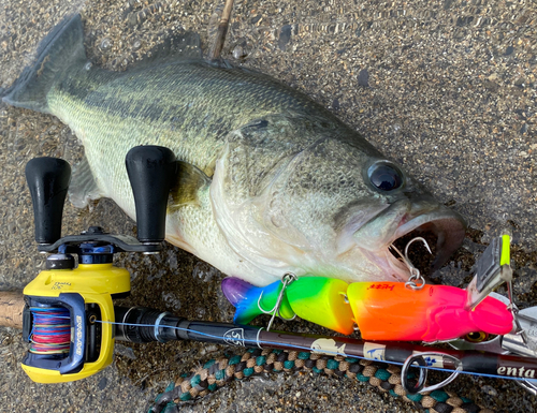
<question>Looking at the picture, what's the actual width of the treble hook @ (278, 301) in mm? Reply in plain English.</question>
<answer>It measures about 21 mm.</answer>
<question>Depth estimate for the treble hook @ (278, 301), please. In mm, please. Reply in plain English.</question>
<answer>Maybe 273 mm.</answer>
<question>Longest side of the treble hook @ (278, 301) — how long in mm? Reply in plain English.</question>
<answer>Estimated 31 mm.</answer>
